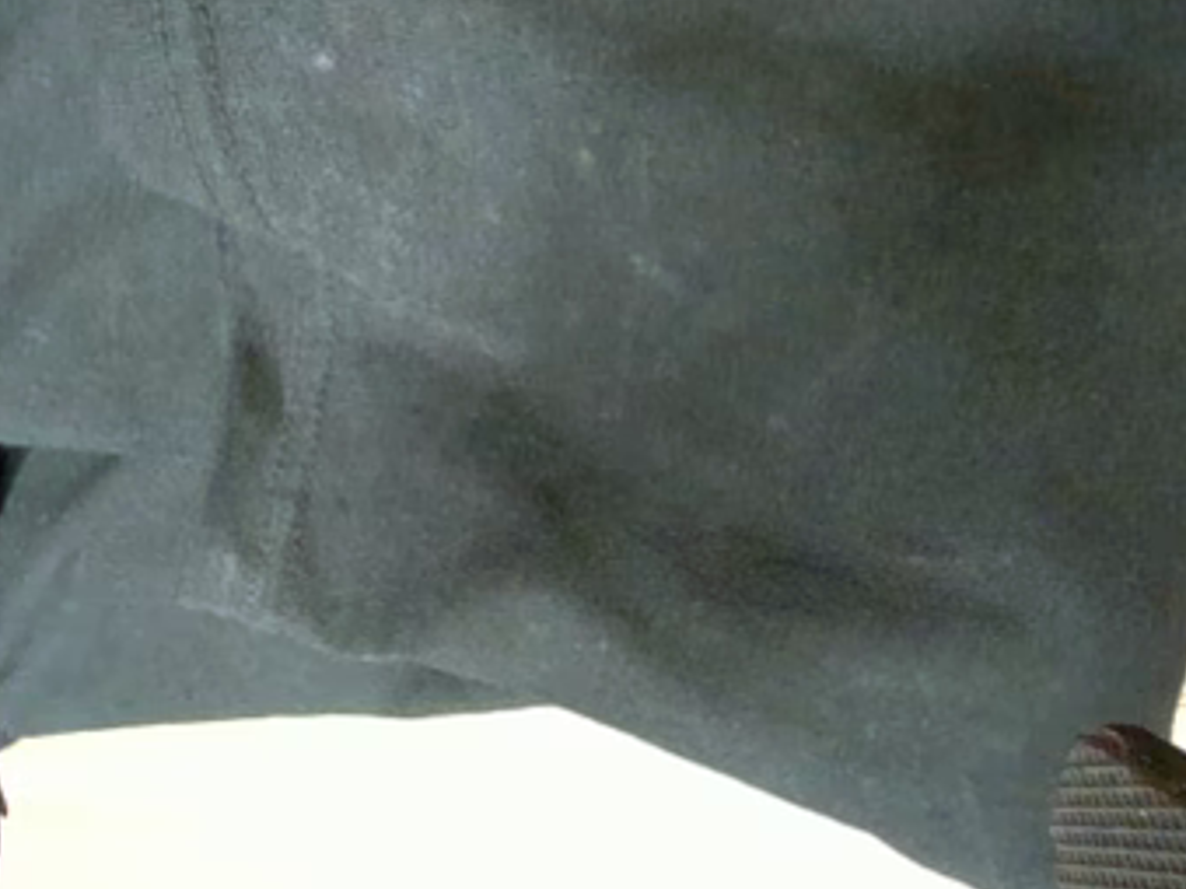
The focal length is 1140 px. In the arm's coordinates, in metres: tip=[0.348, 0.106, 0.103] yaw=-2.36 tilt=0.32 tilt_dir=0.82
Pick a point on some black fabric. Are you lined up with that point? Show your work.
Black fabric: pixel (446, 288)
Where the gripper would land: (726, 334)
Error right in the picture ≈ -0.047 m
Error up in the picture ≈ 0.003 m
Picture right, in the arm's axes = (cos(yaw), sin(yaw)) = (cos(-2.36), sin(-2.36)) = (-0.710, -0.704)
Picture up, in the arm's axes = (-sin(yaw), cos(yaw)) = (0.704, -0.710)
Move = error right × picture right + error up × picture up = -0.047 × (-0.710, -0.704) + 0.003 × (0.704, -0.710) = (0.035, 0.031) m
New position = tip + move = (0.348, 0.106) + (0.035, 0.031) = (0.383, 0.137) m
Length of the move = √(0.035² + 0.031²) = 0.047 m
Lined up (within 0.02 m)? 0.047 ≥ 0.02, so no
